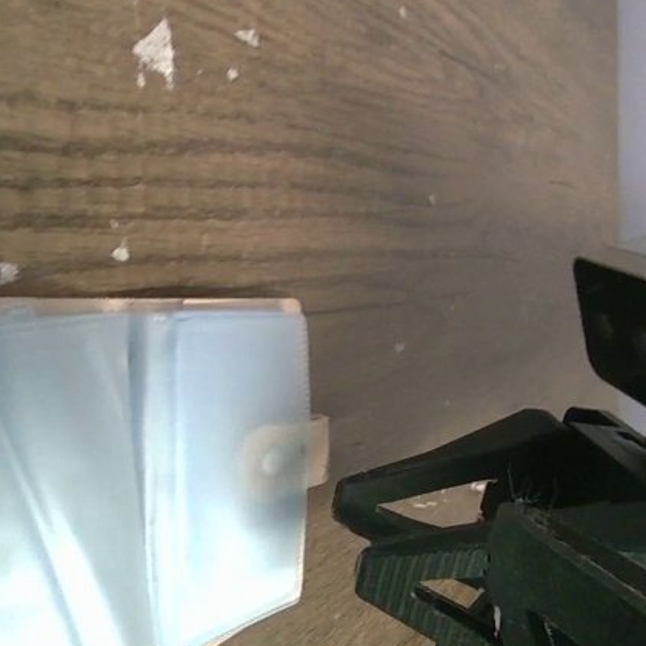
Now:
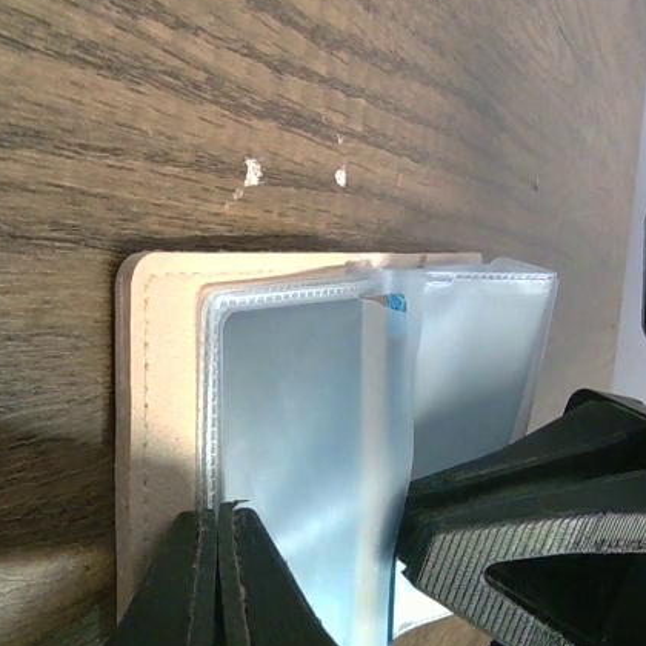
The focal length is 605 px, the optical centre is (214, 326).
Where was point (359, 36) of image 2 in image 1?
[127, 136]
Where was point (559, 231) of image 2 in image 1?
[481, 236]
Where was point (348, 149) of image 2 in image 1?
[127, 230]
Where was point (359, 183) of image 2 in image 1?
[147, 254]
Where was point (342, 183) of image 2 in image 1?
[123, 258]
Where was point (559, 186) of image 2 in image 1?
[471, 195]
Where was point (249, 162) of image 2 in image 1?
[2, 265]
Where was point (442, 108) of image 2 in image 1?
[258, 166]
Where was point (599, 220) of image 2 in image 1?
[555, 213]
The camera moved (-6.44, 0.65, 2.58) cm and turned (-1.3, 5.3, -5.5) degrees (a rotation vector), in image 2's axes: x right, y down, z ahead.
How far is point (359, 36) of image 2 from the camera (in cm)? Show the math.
In image 1: (127, 136)
Lens distortion: small
Corrected for the turn = (127, 136) rotated by (1.3, -5.3, 5.5) degrees = (88, 107)
Disparity in x = 88 - 359 = -271 px
Pixels from centre = 88 - 214 = -126 px
Depth = (focal length · move right - pixels from centre · move ahead) / disparity = (605 · (-6.44) - (-126) · 2.58) / (-271) = (-3896.2 - (-325.08)) / (-271) = -3571.12 / (-271) = 13.2 cm
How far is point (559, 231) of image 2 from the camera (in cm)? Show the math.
In image 1: (481, 236)
Lens distortion: small
Corrected for the turn = (481, 236) rotated by (1.3, -5.3, 5.5) degrees = (425, 248)
Disparity in x = 425 - 559 = -134 px
Pixels from centre = 425 - 214 = 211 px
Depth = (focal length · move right - pixels from centre · move ahead) / disparity = (605 · (-6.44) - 211 · 2.58) / (-134) = (-3896.2 - 544.38) / (-134) = -4440.58 / (-134) = 33.1 cm
